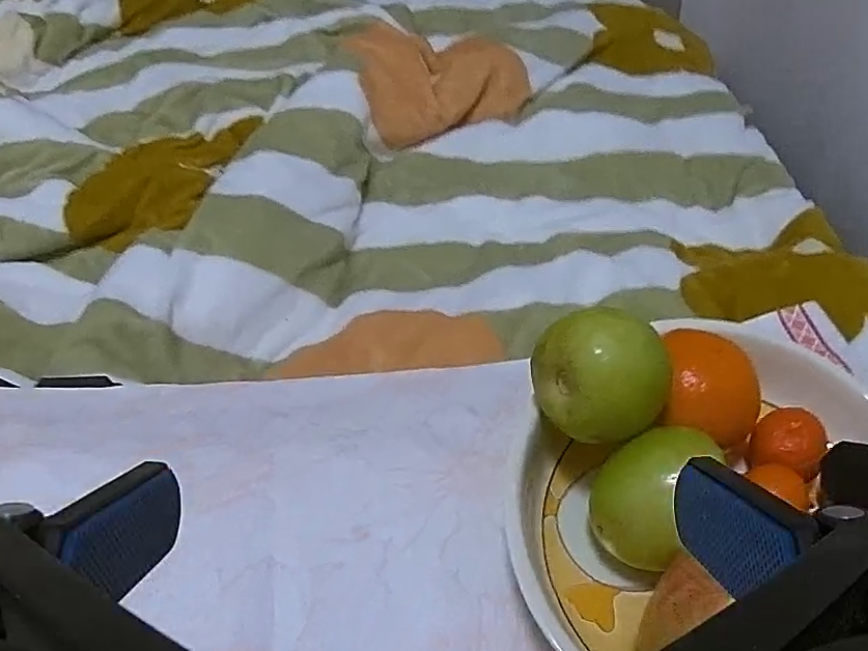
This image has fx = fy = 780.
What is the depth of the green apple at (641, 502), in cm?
28.5
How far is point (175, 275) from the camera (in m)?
0.57
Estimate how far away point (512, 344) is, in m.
0.56
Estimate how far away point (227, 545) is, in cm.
28.1
